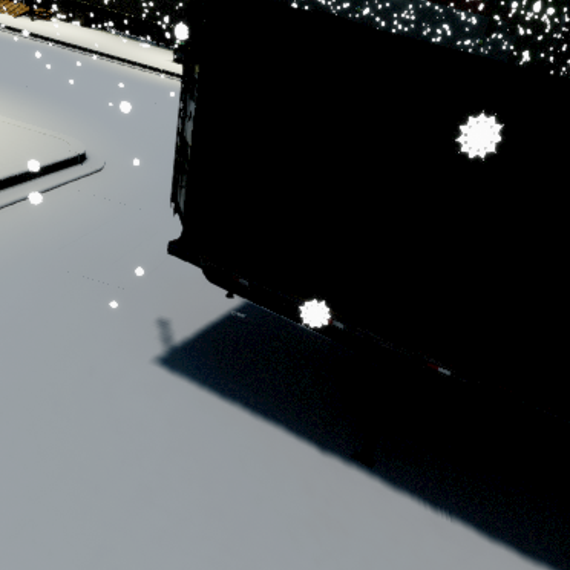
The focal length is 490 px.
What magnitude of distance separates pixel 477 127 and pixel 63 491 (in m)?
3.89

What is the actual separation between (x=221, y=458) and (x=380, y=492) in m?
1.58

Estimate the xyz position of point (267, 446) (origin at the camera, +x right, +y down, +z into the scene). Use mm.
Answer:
(-181, 1664, 4782)

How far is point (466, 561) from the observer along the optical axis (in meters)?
4.01

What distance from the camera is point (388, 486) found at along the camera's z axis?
464 cm

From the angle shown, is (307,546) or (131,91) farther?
(131,91)

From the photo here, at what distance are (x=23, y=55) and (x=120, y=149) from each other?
1257 centimetres

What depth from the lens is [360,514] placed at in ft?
13.9

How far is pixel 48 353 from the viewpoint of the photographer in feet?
17.6

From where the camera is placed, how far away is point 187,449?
4.50 meters

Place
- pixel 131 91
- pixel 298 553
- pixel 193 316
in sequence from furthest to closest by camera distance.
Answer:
pixel 131 91 > pixel 193 316 > pixel 298 553

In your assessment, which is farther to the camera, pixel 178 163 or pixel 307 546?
pixel 178 163

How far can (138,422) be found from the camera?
4688mm

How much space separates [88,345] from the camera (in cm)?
562

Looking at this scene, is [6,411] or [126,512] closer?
[126,512]

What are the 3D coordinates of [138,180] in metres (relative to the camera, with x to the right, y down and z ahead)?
(-3.23, -2.20, 11.28)

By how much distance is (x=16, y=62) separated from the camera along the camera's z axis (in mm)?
20372

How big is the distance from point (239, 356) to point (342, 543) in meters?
2.75

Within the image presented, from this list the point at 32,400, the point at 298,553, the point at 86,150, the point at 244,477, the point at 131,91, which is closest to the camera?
the point at 298,553

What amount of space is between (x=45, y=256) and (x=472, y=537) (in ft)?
21.8

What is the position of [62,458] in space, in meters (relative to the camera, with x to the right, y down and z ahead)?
(-1.95, 1.54, 4.10)

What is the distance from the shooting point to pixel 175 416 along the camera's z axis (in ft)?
16.0

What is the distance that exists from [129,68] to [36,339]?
2367 cm
